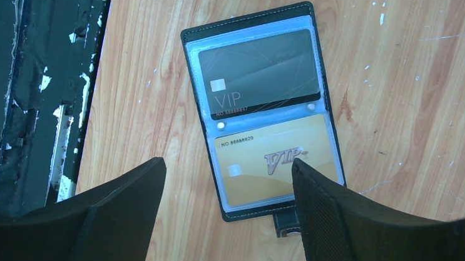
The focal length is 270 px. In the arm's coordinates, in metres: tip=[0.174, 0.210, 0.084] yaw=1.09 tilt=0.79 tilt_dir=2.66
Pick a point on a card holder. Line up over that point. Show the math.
Card holder: at (254, 57)
Where the gripper would land: (228, 149)
Gap right in the picture ≈ 0.020 m
Gap up in the picture ≈ 0.070 m
Picture right, in the arm's axes = (cos(yaw), sin(yaw)) = (cos(1.09), sin(1.09)) = (0.462, 0.887)
Picture up, in the arm's axes = (-sin(yaw), cos(yaw)) = (-0.887, 0.462)
Move = gap right × picture right + gap up × picture up = 0.020 × (0.462, 0.887) + 0.070 × (-0.887, 0.462) = (-0.053, 0.050) m
Goal = tip + move = (0.174, 0.210) + (-0.053, 0.050) = (0.121, 0.260) m
Distance to move = √((-0.053)² + 0.050²) = 0.073 m
Lined up before the move (within 0.02 m)? 0.073 ≥ 0.02, so no
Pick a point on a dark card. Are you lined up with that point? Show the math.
Dark card: at (259, 73)
Where the gripper would land: (228, 149)
Gap right in the picture ≈ 0.024 m
Gap up in the picture ≈ 0.058 m
Picture right, in the arm's axes = (cos(yaw), sin(yaw)) = (cos(1.09), sin(1.09)) = (0.462, 0.887)
Picture up, in the arm's axes = (-sin(yaw), cos(yaw)) = (-0.887, 0.462)
Move = gap right × picture right + gap up × picture up = 0.024 × (0.462, 0.887) + 0.058 × (-0.887, 0.462) = (-0.040, 0.048) m
Goal = tip + move = (0.174, 0.210) + (-0.040, 0.048) = (0.134, 0.258) m
Distance to move = √((-0.040)² + 0.048²) = 0.062 m
Lined up (within 0.02 m)? 0.062 ≥ 0.02, so no
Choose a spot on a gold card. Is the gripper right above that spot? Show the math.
Gold card: at (257, 152)
Where the gripper would land: (228, 149)
Gap right in the picture ≈ 0.023 m
Gap up in the picture ≈ -0.003 m
Picture right, in the arm's axes = (cos(yaw), sin(yaw)) = (cos(1.09), sin(1.09)) = (0.462, 0.887)
Picture up, in the arm's axes = (-sin(yaw), cos(yaw)) = (-0.887, 0.462)
Move = gap right × picture right + gap up × picture up = 0.023 × (0.462, 0.887) + (-0.003) × (-0.887, 0.462) = (0.013, 0.019) m
Goal = tip + move = (0.174, 0.210) + (0.013, 0.019) = (0.187, 0.229) m
Distance to move = √(0.013² + 0.019²) = 0.023 m
Lined up (within 0.02 m)? 0.023 ≥ 0.02, so no
